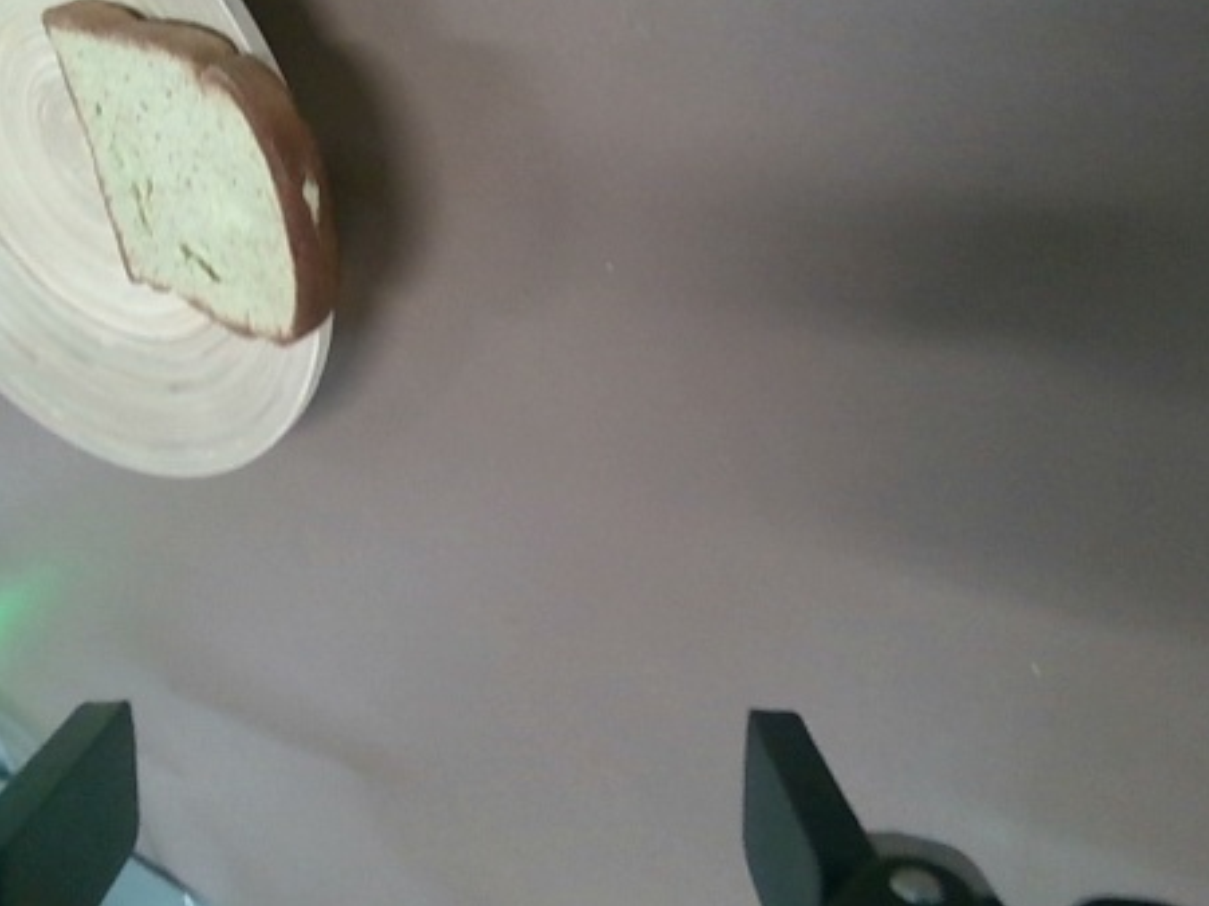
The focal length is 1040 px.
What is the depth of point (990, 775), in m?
0.392
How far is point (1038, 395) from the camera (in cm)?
30.9
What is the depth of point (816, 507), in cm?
37.0
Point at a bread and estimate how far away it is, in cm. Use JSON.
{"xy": [210, 178], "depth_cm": 35.4}
